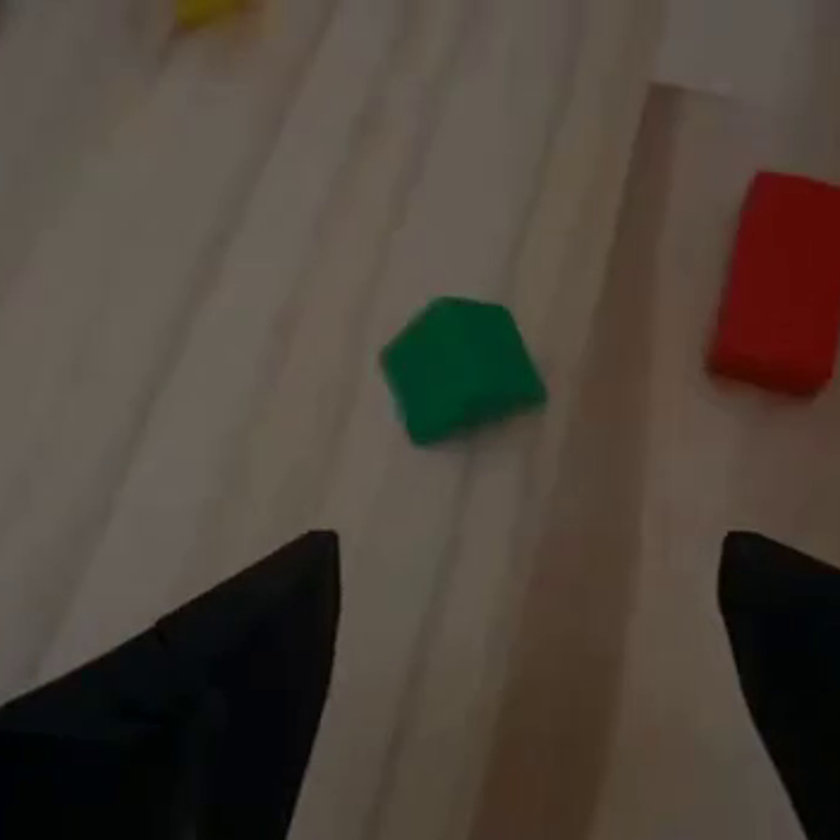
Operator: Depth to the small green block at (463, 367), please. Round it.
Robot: roughly 21 centimetres
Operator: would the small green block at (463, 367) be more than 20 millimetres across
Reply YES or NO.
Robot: YES
